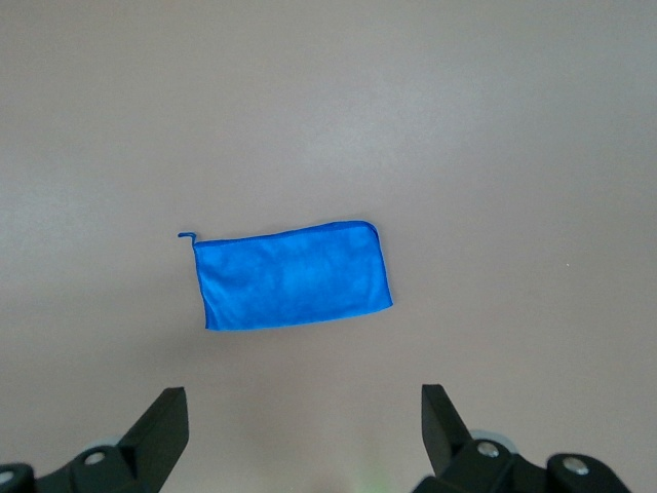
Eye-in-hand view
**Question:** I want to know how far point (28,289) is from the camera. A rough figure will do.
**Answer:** 0.65 m

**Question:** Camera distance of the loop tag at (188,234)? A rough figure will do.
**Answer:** 0.63 m

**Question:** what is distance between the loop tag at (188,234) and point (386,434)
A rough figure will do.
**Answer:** 0.47 m

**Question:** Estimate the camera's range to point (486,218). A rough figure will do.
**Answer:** 0.61 m

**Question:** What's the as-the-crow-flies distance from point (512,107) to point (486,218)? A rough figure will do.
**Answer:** 0.17 m

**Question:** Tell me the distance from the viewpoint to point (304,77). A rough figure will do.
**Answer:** 0.60 m

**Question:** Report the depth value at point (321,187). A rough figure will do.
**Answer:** 0.62 m

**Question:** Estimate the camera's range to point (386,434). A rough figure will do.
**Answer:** 0.67 m

